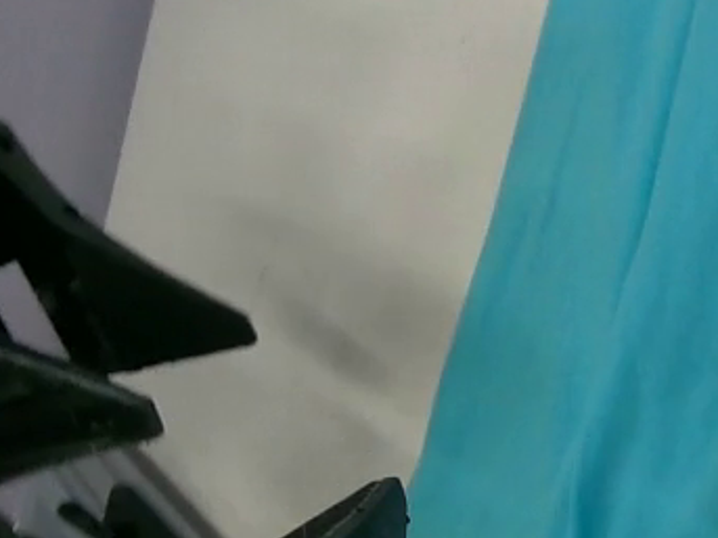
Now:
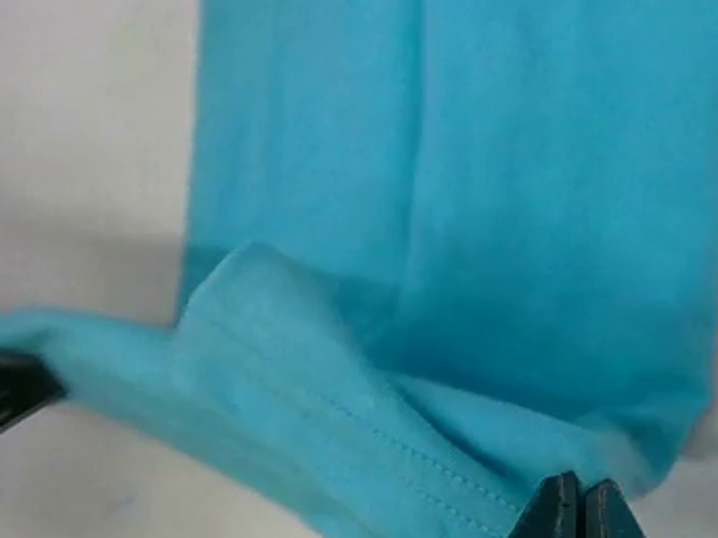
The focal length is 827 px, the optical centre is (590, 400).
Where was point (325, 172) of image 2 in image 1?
[566, 263]
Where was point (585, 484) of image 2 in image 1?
moved
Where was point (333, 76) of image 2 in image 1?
[589, 192]
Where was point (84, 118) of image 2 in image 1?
[420, 196]
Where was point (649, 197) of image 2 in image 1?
out of view
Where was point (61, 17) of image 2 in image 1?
[424, 124]
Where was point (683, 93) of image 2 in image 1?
out of view
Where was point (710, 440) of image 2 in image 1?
out of view
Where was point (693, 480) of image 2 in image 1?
out of view
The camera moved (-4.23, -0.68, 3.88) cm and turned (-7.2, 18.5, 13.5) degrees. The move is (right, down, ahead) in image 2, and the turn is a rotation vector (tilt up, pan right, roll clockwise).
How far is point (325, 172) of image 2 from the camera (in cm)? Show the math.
Match in image 1: (566, 263)
Lens distortion: small
Without the rotation = (566, 263) rotated by (7.2, -18.5, -13.5) degrees = (234, 183)
Parallax in x = 234 - 325 = -91 px
Pixels from centre = 234 - 590 = -356 px
Depth = (focal length * move right - pixels from centre * move ahead) / parallax = (827 * (-4.23) - (-356) * 3.88) / (-91) = (-3498.21 - (-1381.28)) / (-91) = -2116.93 / (-91) = 23.3 cm
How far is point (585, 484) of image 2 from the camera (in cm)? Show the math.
Match in image 1: it moved, so can't triangulate
Estimated depth: about 16.8 cm
